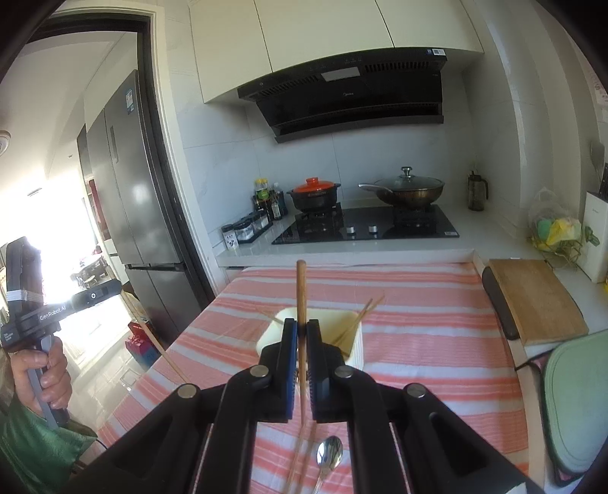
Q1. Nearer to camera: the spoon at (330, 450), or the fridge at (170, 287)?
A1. The spoon

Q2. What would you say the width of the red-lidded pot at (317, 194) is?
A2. 21.0 centimetres

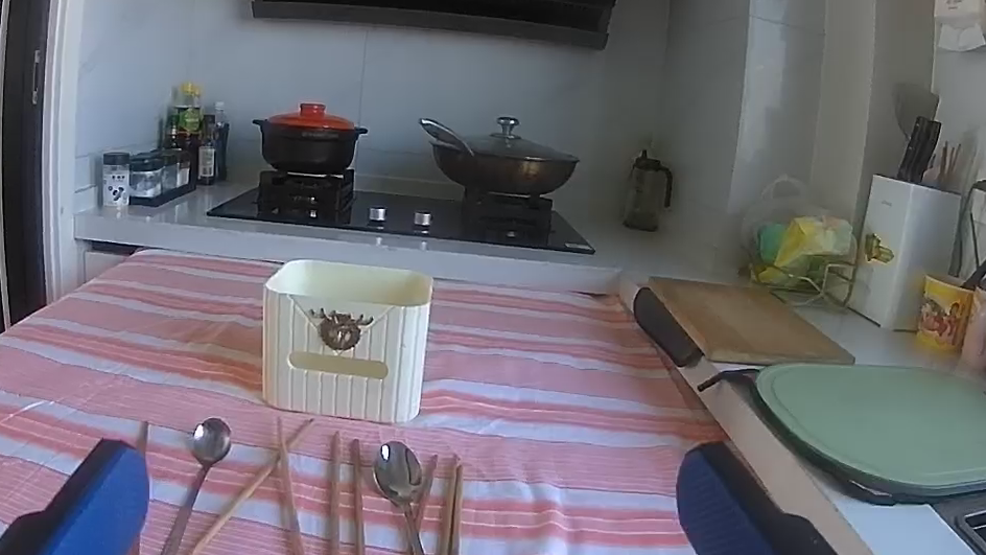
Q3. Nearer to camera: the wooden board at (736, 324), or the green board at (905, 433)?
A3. The green board

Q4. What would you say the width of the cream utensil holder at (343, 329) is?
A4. 15.6 centimetres

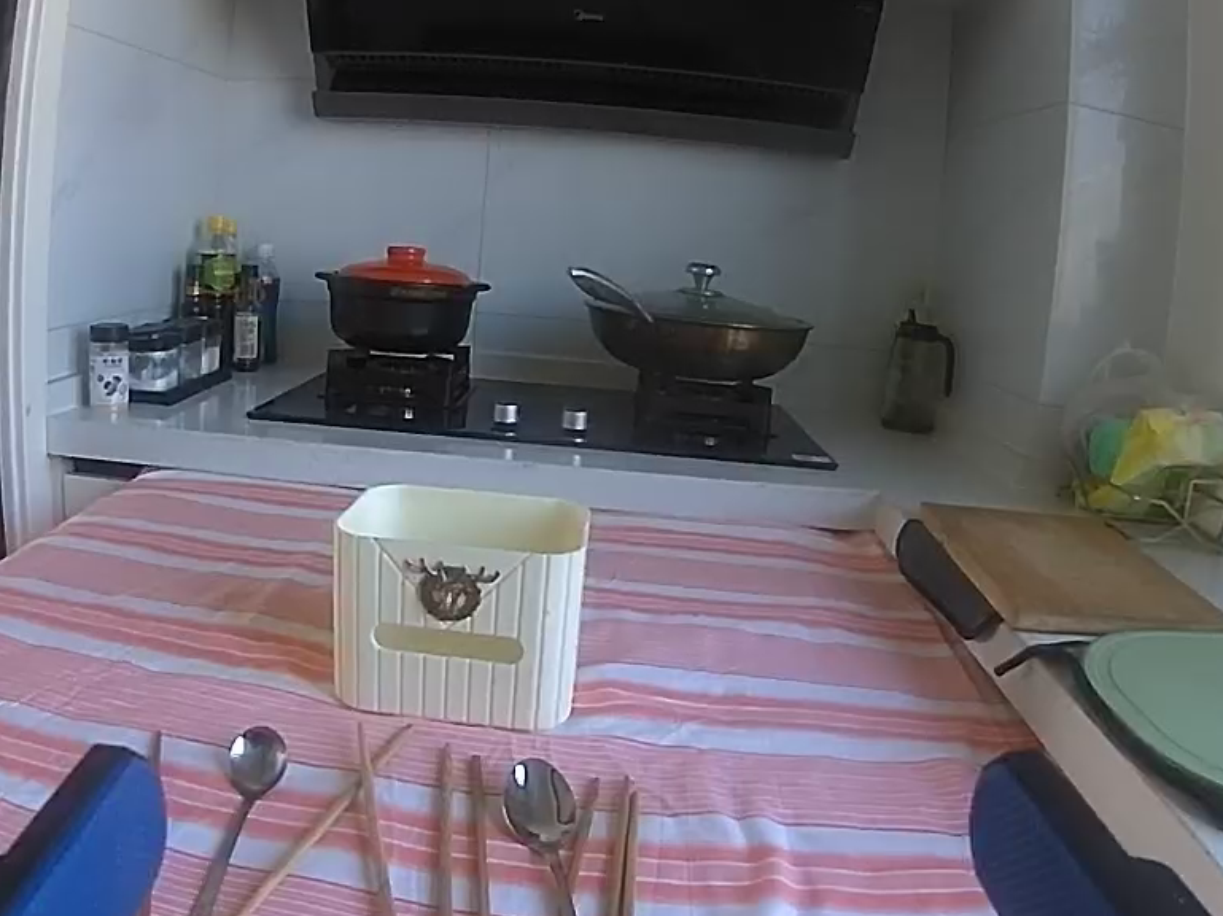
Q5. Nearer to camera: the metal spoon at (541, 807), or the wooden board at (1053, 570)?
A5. The metal spoon

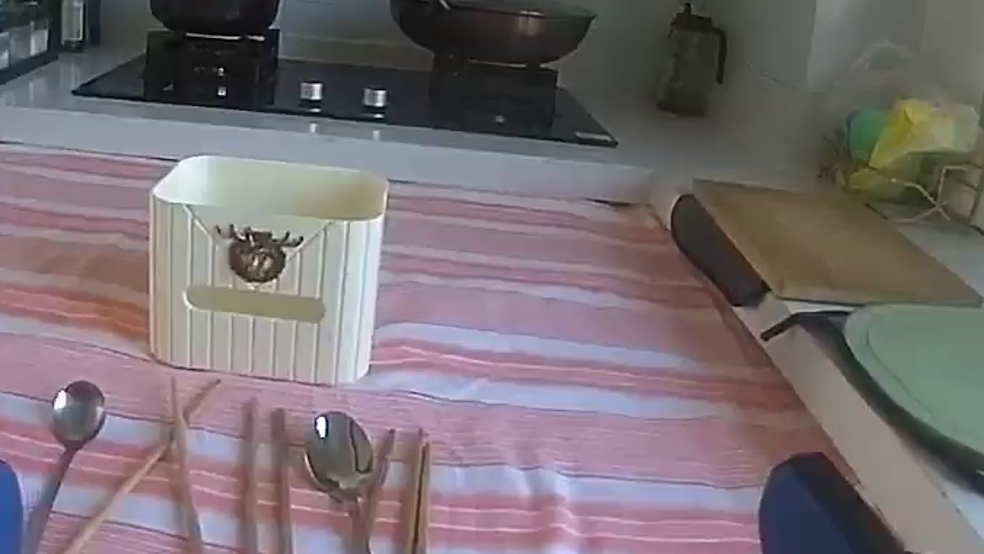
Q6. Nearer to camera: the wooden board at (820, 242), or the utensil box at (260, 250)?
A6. The utensil box

